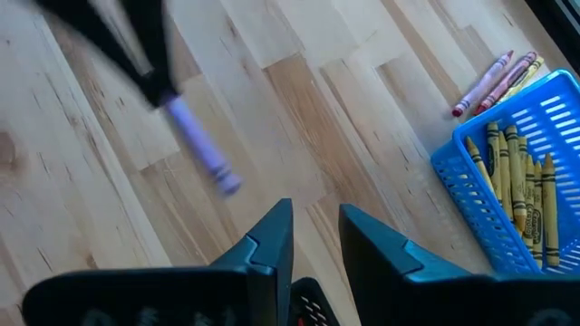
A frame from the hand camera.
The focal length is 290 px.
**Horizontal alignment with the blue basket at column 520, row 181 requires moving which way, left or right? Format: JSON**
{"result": "right"}

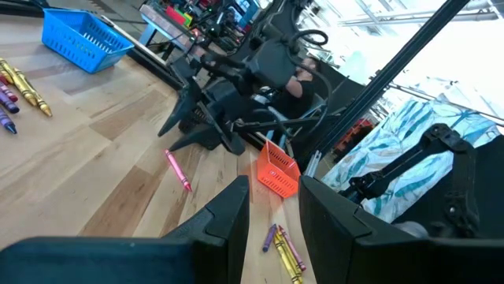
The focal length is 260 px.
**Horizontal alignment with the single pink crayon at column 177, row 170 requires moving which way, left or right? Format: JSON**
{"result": "left"}

